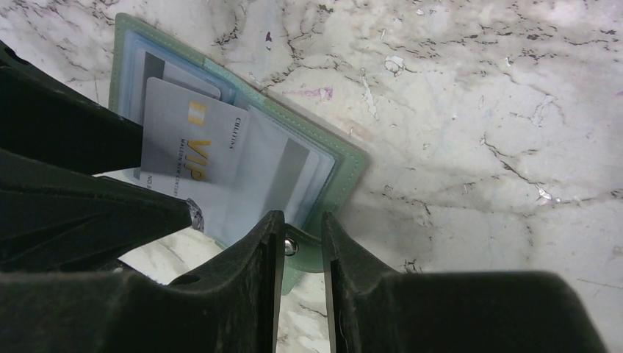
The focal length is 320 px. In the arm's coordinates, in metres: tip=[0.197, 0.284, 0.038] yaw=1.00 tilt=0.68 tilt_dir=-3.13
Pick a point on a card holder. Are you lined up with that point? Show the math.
Card holder: pixel (305, 187)
Going straight down, the gripper lands at: (319, 202)
Gap right in the picture ≈ -0.008 m
Gap up in the picture ≈ 0.008 m
Picture right, in the arm's axes = (cos(yaw), sin(yaw)) = (cos(1.00), sin(1.00)) = (0.540, 0.841)
Picture up, in the arm's axes = (-sin(yaw), cos(yaw)) = (-0.841, 0.540)
Move = gap right · picture right + gap up · picture up = -0.008 · (0.540, 0.841) + 0.008 · (-0.841, 0.540) = (-0.011, -0.002) m
New position = tip + move = (0.197, 0.284) + (-0.011, -0.002) = (0.186, 0.282) m
Distance to move = √((-0.011)² + (-0.002)²) = 0.011 m
Lined up (within 0.02 m)? 0.011 < 0.02, so yes
